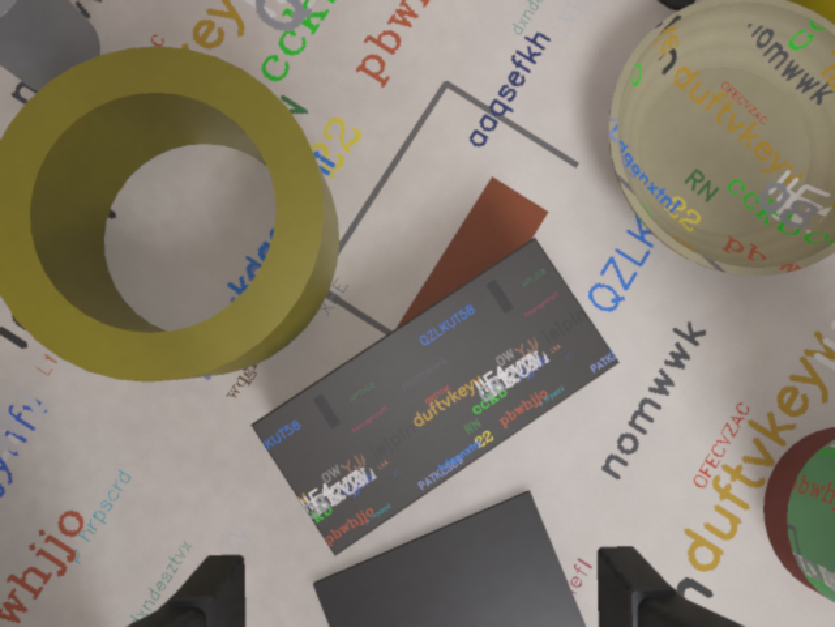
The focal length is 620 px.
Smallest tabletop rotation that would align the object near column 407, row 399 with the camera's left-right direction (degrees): 33
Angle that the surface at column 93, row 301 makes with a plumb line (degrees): 0
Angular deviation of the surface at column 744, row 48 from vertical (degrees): 52
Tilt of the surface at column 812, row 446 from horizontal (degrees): 90
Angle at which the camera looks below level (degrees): 86
